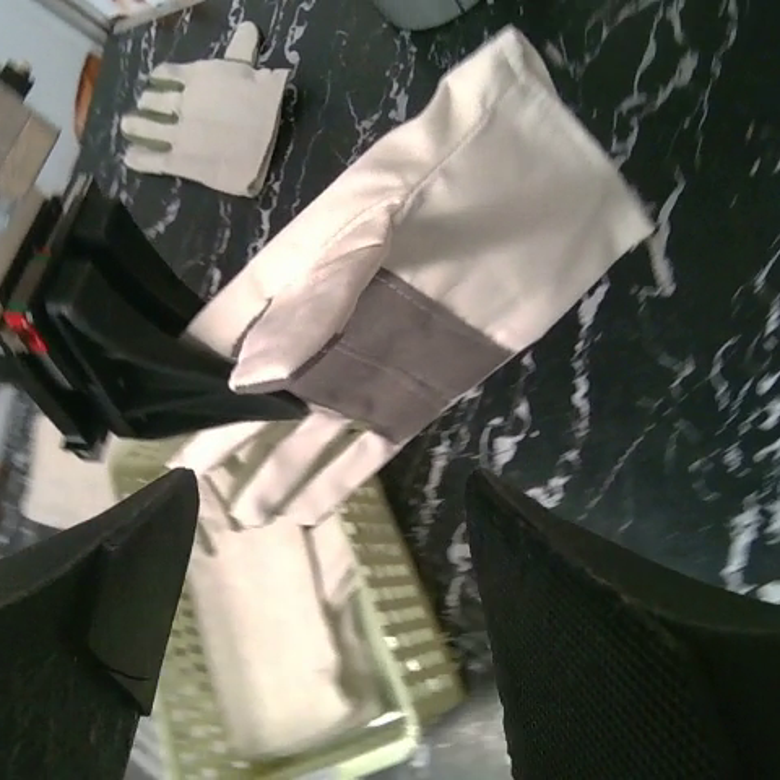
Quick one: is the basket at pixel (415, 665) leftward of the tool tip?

No.

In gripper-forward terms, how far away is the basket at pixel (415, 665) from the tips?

Roughly 4.3 centimeters.

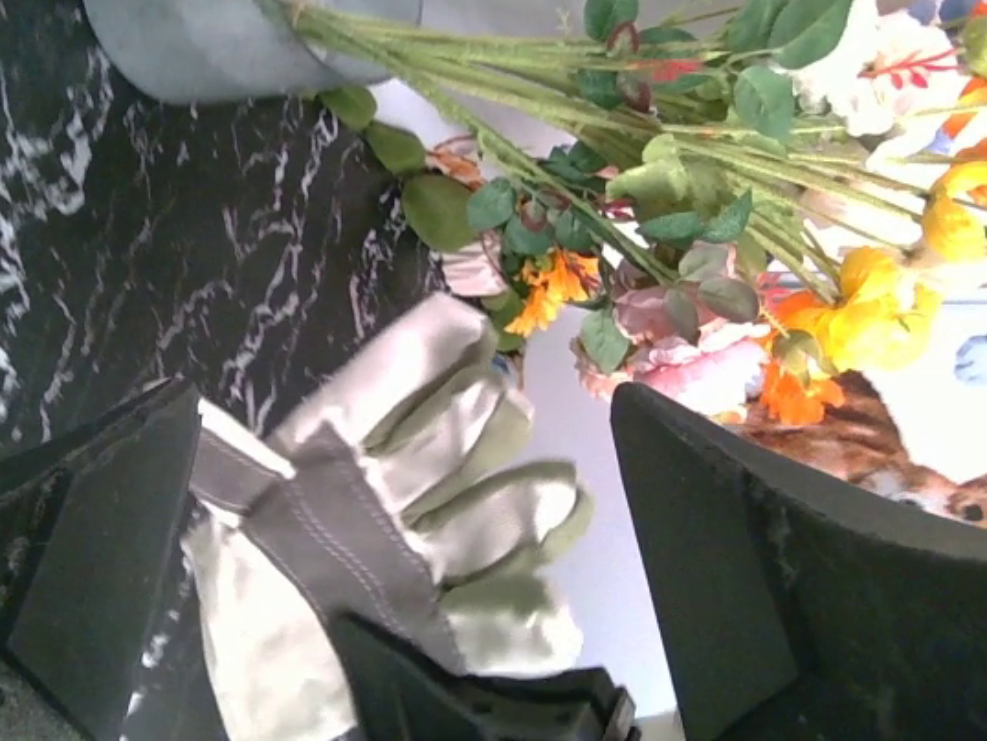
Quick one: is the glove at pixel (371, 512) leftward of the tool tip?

Yes.

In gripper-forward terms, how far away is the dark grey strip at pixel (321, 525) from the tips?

Roughly 2.9 centimeters.

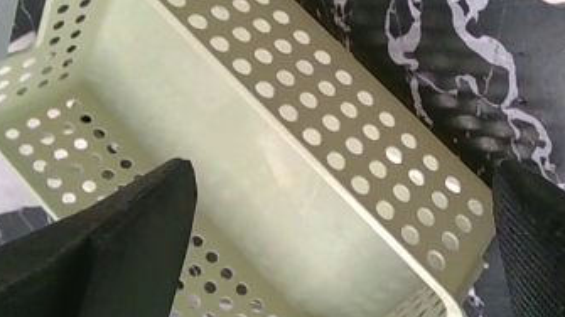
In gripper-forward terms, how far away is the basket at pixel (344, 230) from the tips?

Roughly 11.1 centimeters.

